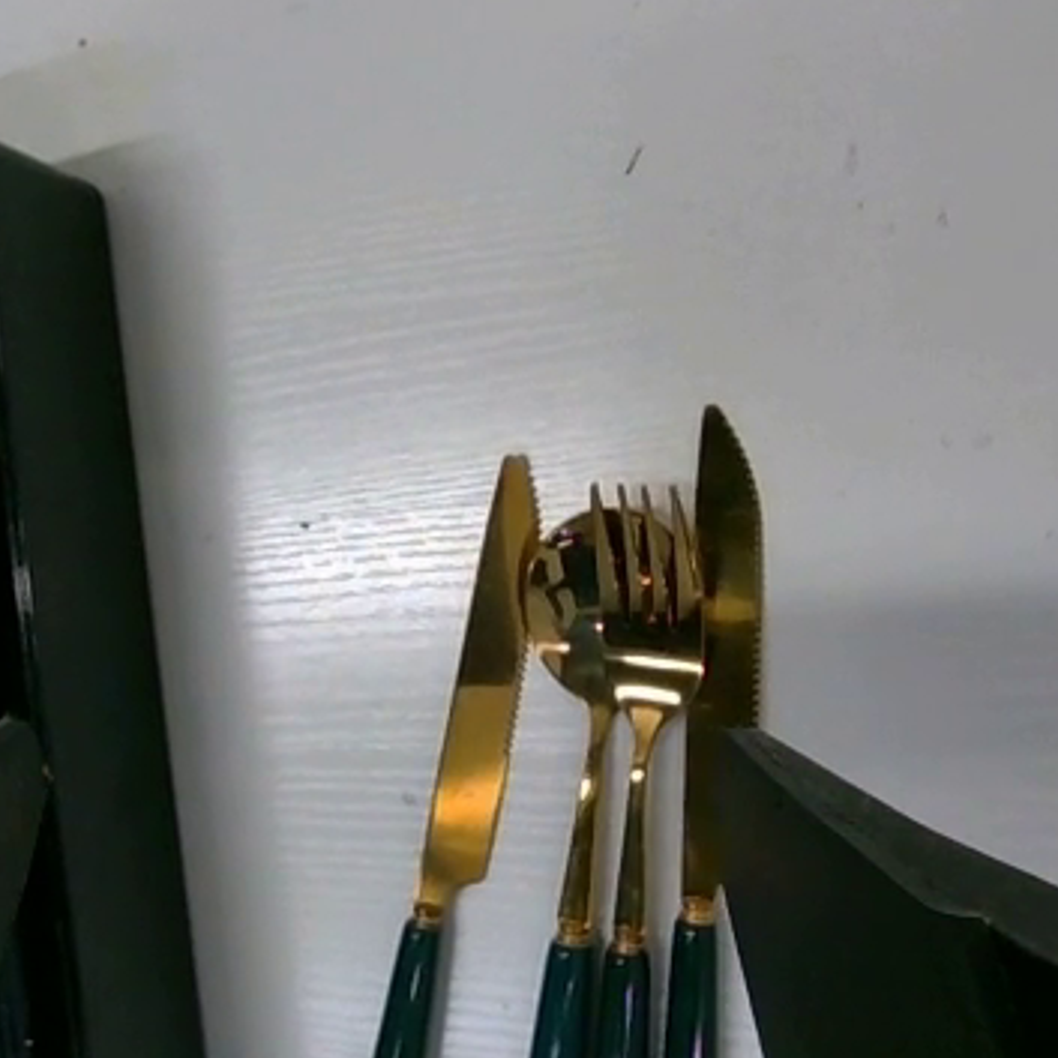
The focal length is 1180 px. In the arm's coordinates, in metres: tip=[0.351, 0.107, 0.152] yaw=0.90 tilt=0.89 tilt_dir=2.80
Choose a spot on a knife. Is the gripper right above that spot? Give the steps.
Knife: at (472, 771)
Where the gripper would land: (598, 660)
Offset right in the picture: about -0.034 m
Offset up in the picture: about -0.030 m
Picture right, in the arm's axes = (cos(yaw), sin(yaw)) = (cos(0.90), sin(0.90)) = (0.622, 0.783)
Picture up, in the arm's axes = (-sin(yaw), cos(yaw)) = (-0.783, 0.622)
Move = offset right * picture right + offset up * picture up = -0.034 * (0.622, 0.783) + (-0.030) * (-0.783, 0.622) = (0.002, -0.045) m
New position = tip + move = (0.351, 0.107) + (0.002, -0.045) = (0.353, 0.062) m
Distance to move = sqrt(0.002^2 + (-0.045)^2) = 0.045 m
Lined up (within 0.02 m)? 0.045 >= 0.02, so no
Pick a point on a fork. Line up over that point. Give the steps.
Fork: at (651, 591)
Where the gripper would land: (598, 660)
Offset right in the picture: about 0.012 m
Offset up in the picture: about 0.016 m
Picture right, in the arm's axes = (cos(yaw), sin(yaw)) = (cos(0.90), sin(0.90)) = (0.622, 0.783)
Picture up, in the arm's axes = (-sin(yaw), cos(yaw)) = (-0.783, 0.622)
Move = offset right * picture right + offset up * picture up = 0.012 * (0.622, 0.783) + 0.016 * (-0.783, 0.622) = (-0.005, 0.019) m
New position = tip + move = (0.351, 0.107) + (-0.005, 0.019) = (0.346, 0.126) m
Distance to move = sqrt((-0.005)^2 + 0.019^2) = 0.01965 m
Lined up already (within 0.02 m)? 0.01965 < 0.02, so yes
